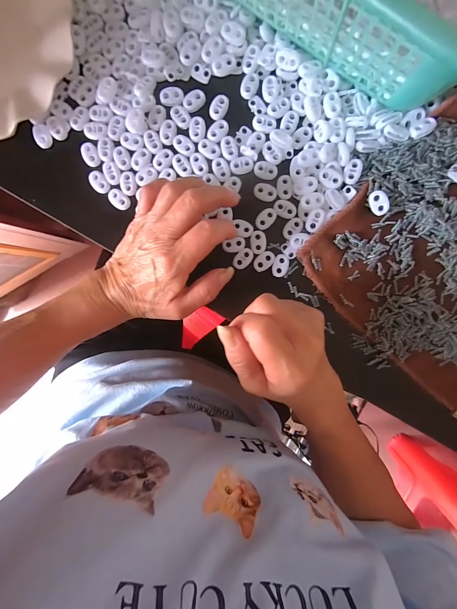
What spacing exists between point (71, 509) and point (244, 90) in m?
0.357

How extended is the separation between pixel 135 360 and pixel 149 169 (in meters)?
0.246

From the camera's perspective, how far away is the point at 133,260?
0.244m

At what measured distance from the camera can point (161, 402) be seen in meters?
0.317

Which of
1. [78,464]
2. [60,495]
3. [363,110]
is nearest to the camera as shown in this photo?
[60,495]

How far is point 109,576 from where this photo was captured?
13.9 centimetres

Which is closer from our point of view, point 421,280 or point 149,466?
point 149,466

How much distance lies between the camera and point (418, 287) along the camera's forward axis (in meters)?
0.275

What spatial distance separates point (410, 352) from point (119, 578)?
291 millimetres

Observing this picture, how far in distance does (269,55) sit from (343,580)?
0.419 meters

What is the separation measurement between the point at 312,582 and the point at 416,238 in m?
0.291

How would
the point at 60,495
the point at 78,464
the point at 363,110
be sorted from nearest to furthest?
the point at 60,495 < the point at 78,464 < the point at 363,110

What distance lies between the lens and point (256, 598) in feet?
0.522

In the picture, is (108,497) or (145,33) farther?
(145,33)

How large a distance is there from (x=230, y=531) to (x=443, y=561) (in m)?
0.221

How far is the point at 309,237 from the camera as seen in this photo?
0.878 ft

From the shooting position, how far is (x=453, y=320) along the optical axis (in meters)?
0.275

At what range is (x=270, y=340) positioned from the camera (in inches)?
7.45

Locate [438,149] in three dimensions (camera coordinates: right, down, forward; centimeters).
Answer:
(19.6, -14.5, 26.0)

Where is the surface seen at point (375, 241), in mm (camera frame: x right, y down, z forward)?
(144, -62, 273)

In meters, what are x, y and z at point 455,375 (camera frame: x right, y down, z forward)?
(0.229, 0.072, 0.280)

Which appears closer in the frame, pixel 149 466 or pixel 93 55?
pixel 149 466

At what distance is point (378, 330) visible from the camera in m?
0.278
